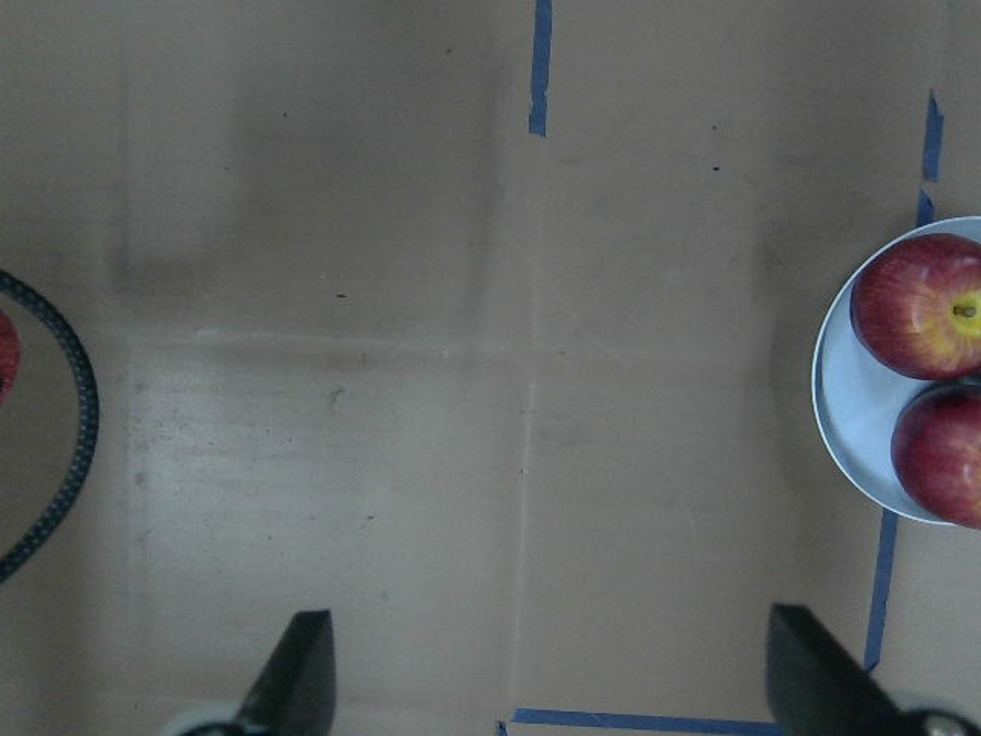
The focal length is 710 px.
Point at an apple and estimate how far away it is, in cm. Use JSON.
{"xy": [917, 292], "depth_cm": 36.2}
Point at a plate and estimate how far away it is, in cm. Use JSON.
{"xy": [860, 397], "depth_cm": 43.0}
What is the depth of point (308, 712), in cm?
12.8
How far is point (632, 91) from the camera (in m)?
0.423
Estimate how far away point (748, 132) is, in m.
0.425
